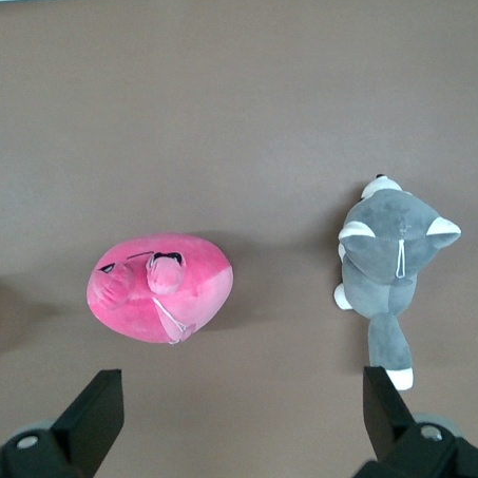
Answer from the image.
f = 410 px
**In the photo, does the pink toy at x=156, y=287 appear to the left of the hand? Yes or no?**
yes

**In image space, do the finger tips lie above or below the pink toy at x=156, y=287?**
below

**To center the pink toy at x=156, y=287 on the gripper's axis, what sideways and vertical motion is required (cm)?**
10.8 centimeters left, 3.7 centimeters down

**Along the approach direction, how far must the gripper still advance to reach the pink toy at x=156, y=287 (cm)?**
roughly 27.1 centimeters

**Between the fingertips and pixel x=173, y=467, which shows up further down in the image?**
pixel x=173, y=467

